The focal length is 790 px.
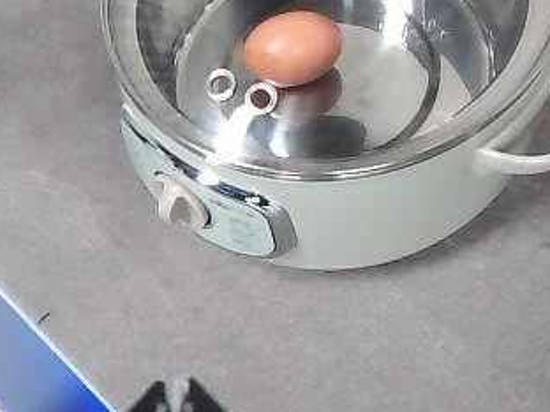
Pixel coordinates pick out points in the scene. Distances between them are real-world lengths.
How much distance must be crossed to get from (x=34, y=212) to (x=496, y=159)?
1.005 ft

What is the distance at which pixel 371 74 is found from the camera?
535mm

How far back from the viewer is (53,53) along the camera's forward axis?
597 millimetres

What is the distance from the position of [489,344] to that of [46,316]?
0.892 feet

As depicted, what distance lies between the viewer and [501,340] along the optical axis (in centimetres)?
47.6

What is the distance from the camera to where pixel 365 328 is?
48.5cm

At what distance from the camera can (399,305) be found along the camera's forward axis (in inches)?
19.30

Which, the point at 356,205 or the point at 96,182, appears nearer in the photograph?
the point at 356,205

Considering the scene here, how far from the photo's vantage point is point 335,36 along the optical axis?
1.471ft

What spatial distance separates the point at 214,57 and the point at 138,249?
0.455 feet

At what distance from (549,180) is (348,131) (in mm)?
129

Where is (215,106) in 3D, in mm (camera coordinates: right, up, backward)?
(-35, 58, -467)

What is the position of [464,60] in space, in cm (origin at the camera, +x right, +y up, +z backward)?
(11.3, 8.7, -50.6)

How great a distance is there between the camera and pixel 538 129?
0.533 metres

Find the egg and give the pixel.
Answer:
[291,46]

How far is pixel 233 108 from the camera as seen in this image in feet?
1.502

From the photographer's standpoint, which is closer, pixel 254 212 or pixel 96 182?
pixel 254 212

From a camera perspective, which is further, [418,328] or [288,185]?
[418,328]
